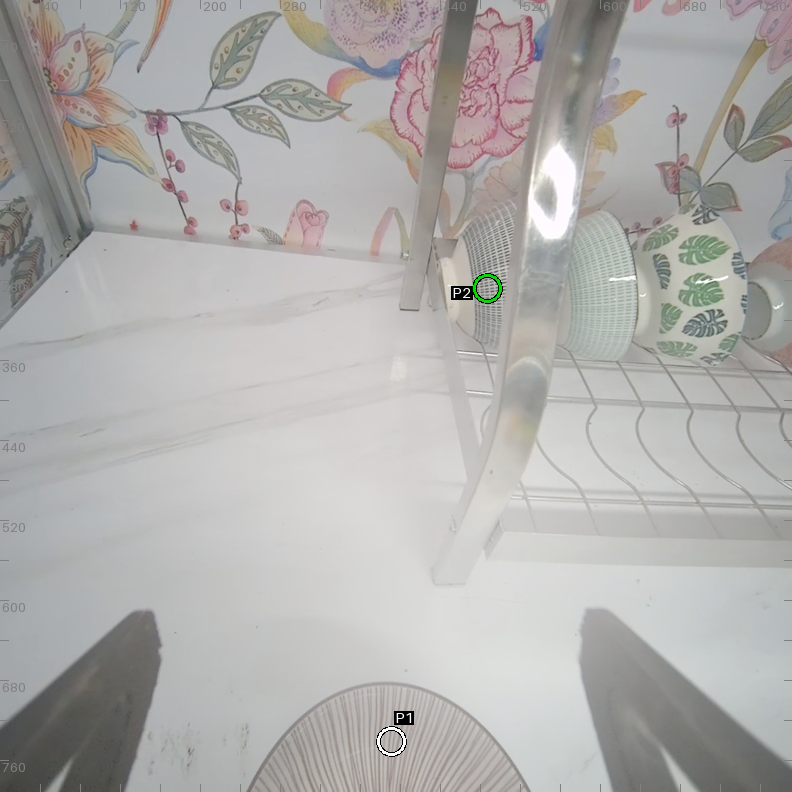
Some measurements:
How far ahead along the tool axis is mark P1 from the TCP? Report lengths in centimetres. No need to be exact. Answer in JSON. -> {"answer_cm": 5}
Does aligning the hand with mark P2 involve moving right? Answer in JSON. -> {"answer": true}
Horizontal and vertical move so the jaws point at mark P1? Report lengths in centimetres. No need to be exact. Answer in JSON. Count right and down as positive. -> {"right_cm": 1, "down_cm": 13}
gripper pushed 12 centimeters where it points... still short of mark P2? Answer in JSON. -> {"answer": true}
